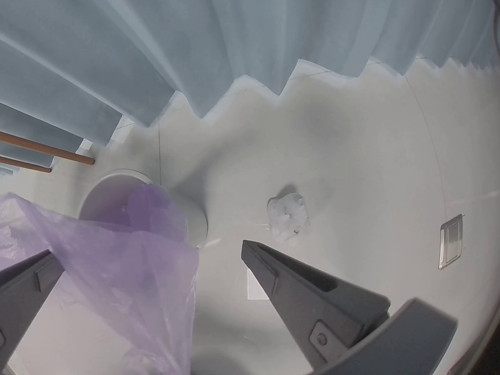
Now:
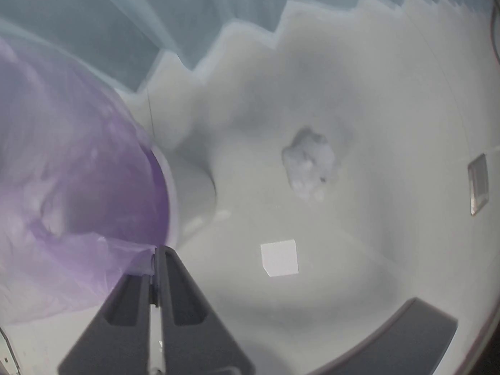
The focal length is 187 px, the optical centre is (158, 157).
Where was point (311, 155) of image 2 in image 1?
[290, 211]
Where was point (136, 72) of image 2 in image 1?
[151, 111]
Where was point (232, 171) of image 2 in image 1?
[224, 211]
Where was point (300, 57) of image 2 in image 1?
[297, 118]
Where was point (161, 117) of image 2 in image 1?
[169, 153]
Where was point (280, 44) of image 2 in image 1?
[282, 104]
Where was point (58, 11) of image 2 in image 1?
[91, 55]
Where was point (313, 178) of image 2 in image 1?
[289, 229]
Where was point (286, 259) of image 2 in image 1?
[261, 287]
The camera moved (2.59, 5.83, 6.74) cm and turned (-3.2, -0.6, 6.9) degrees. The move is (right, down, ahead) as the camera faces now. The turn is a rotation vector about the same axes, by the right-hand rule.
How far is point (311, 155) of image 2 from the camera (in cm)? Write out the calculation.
Same point in image 1: (290, 211)
Lens distortion: too large to triangulate
Depth ≈ 25.0 cm
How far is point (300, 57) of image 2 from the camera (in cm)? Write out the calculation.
Same point in image 1: (297, 118)
Lens distortion: too large to triangulate
Depth ≈ 30.9 cm
